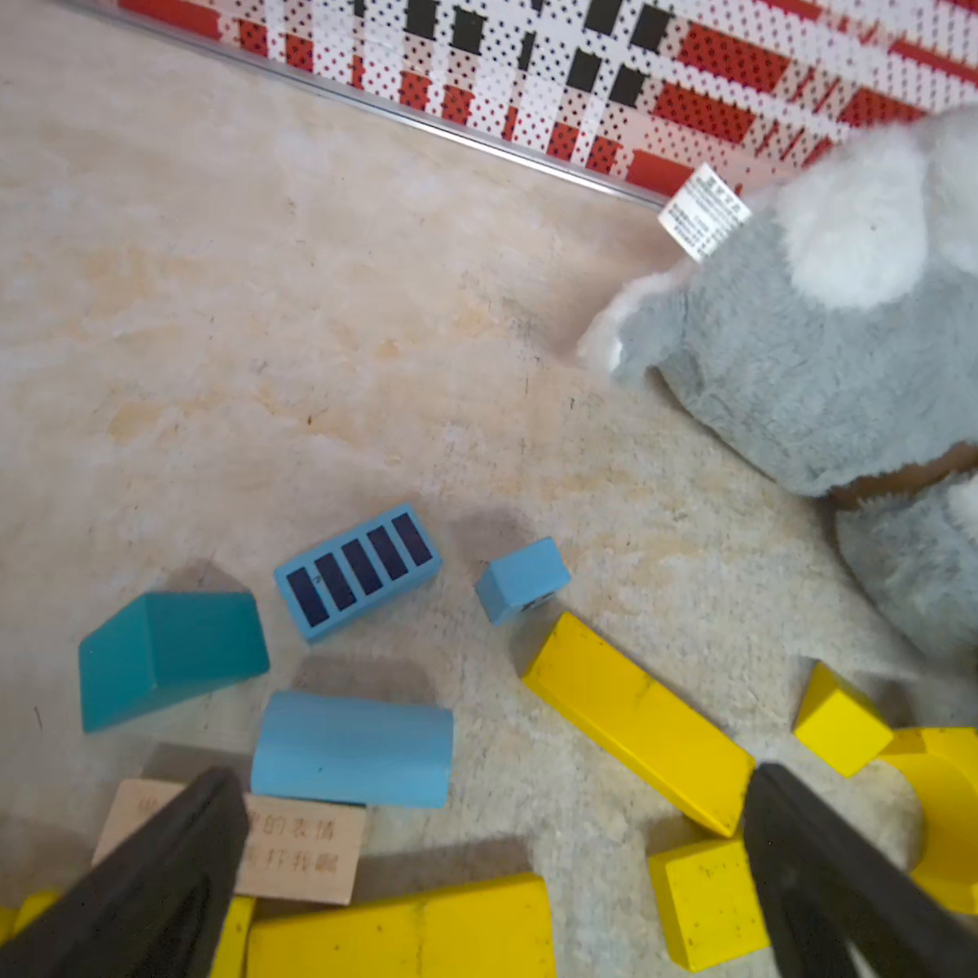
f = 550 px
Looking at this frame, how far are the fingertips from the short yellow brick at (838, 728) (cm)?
20

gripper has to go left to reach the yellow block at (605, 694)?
No

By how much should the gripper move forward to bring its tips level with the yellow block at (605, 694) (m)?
0.09

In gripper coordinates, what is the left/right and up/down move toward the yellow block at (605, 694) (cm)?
4 right; 7 down

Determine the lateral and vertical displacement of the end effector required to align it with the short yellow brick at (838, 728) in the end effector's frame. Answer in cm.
14 right; 10 down

